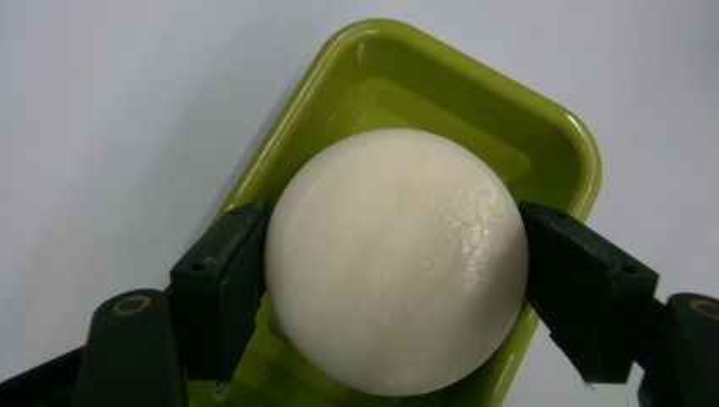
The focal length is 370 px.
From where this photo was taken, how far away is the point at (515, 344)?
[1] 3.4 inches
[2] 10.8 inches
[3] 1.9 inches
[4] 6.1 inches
1
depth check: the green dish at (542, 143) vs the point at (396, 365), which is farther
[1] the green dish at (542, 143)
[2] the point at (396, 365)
1
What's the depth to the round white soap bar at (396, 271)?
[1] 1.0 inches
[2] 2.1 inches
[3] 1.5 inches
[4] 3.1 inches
4
